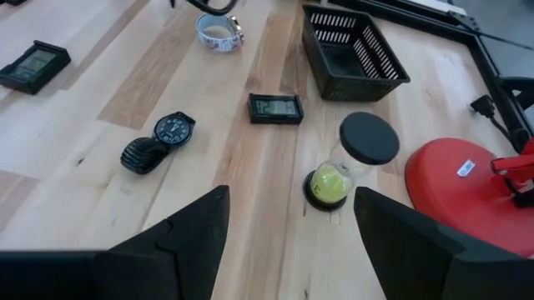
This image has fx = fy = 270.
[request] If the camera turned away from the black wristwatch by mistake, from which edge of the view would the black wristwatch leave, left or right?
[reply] left
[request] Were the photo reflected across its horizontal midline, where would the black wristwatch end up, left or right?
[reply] left
